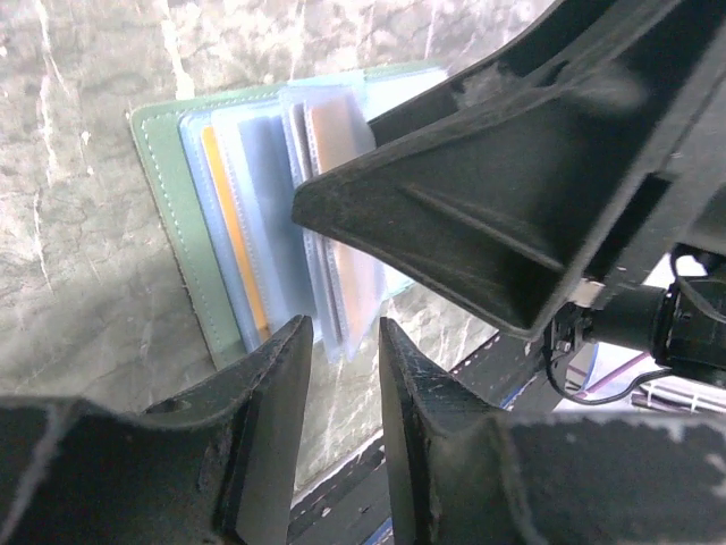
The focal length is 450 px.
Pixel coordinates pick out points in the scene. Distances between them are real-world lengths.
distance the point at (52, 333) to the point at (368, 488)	177 millimetres.
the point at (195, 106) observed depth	143 millimetres.
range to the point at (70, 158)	121 millimetres.
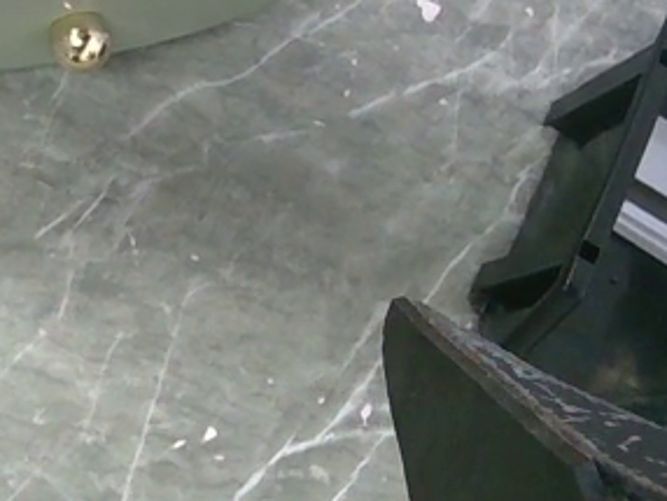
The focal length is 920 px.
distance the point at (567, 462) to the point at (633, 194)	361 millimetres.
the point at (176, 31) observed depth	357 millimetres.
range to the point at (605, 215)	357 millimetres.
